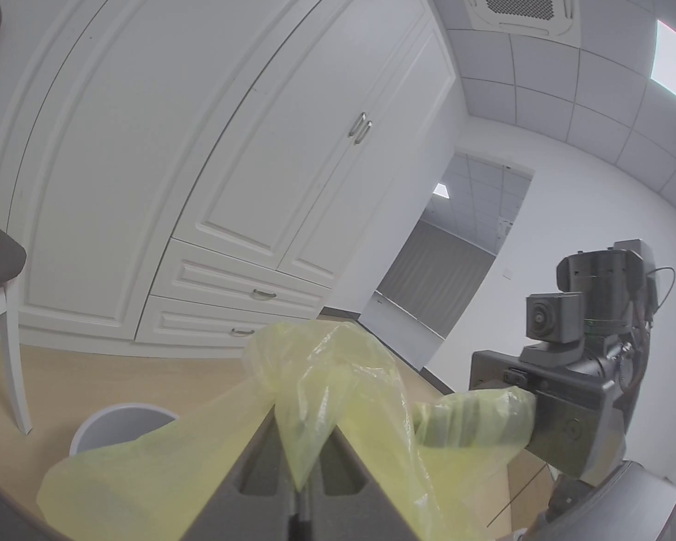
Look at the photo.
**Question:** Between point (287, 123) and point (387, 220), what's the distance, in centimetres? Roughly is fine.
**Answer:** 187 cm

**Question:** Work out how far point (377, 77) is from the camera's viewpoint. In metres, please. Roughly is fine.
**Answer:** 0.74 m

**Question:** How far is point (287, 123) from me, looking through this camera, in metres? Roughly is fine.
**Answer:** 0.61 m

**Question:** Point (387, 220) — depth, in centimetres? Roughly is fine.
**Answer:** 237 cm

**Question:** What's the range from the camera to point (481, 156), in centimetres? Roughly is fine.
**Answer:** 249 cm

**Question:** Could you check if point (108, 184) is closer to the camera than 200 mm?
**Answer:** No

